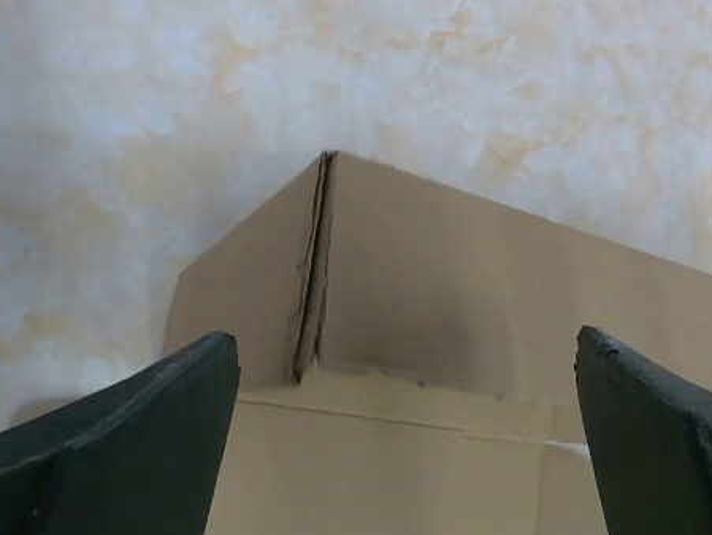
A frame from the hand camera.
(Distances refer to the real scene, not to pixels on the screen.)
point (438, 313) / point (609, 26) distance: 43.9 cm
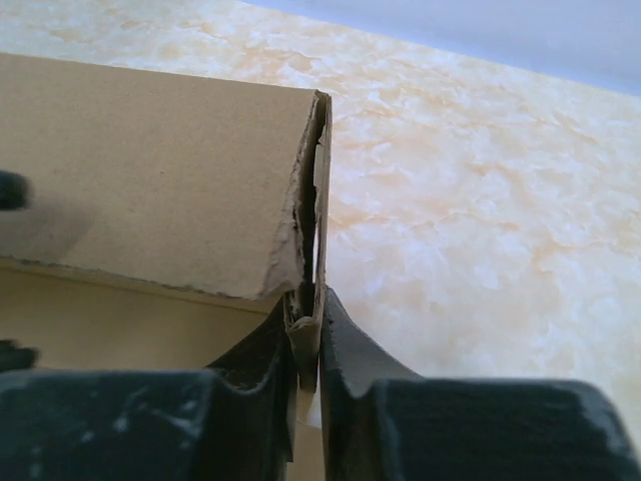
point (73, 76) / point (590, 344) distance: 30.4 cm
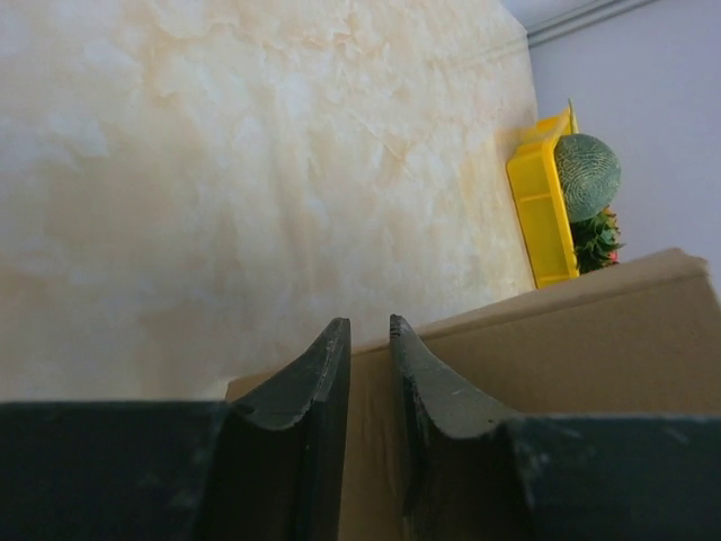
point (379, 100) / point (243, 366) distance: 22.7 cm
